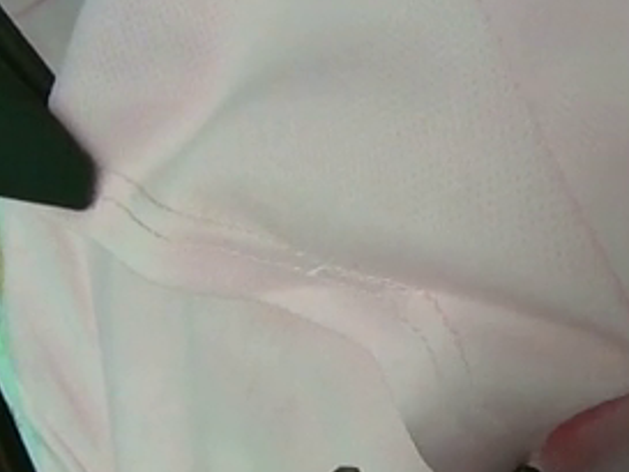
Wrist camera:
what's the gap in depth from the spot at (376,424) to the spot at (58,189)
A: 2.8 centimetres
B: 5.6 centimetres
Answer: A
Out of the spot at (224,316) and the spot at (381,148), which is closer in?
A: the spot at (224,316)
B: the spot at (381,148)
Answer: B
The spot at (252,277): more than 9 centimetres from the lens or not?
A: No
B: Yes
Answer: B
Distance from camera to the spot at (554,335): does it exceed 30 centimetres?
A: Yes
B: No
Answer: B
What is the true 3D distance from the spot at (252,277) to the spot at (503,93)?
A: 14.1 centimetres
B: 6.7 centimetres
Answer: B
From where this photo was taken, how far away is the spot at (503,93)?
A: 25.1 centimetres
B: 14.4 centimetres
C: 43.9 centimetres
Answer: B
